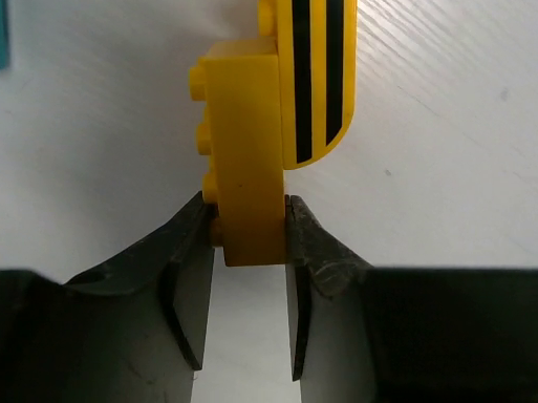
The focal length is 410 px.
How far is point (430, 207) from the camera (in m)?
0.172
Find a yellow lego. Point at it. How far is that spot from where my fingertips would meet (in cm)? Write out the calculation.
Where the fingertips would meet: pixel (251, 203), depth ~ 14.9 cm
Yellow lego: pixel (277, 90), depth ~ 9.8 cm
Forward = object depth - fingertip depth = 9.8 - 14.9 = -5.1 cm
Right of the fingertips ~ 0.8 cm
Down from the fingertips ~ -3.3 cm
Distance = sqrt(forward**2 + right**2 + down**2) = sqrt((-5.1)**2 + 0.8**2 + (-3.3)**2) = 6.1 cm
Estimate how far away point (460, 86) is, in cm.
15.3
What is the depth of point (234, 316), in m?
0.184
